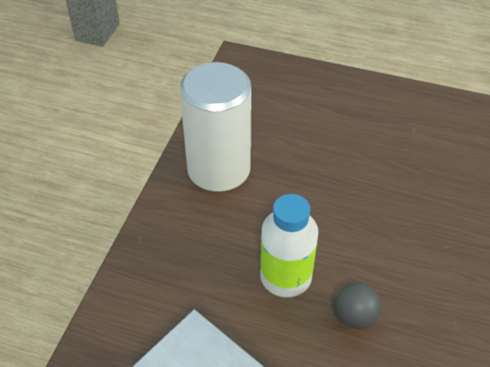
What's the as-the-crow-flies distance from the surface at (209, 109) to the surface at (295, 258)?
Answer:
around 6in
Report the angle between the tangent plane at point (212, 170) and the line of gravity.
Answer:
around 0°
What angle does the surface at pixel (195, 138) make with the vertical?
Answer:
around 0°
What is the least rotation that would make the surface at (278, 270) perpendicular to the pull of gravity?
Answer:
around 90°
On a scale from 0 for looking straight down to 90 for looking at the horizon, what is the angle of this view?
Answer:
around 40°
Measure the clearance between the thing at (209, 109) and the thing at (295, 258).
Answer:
around 3in
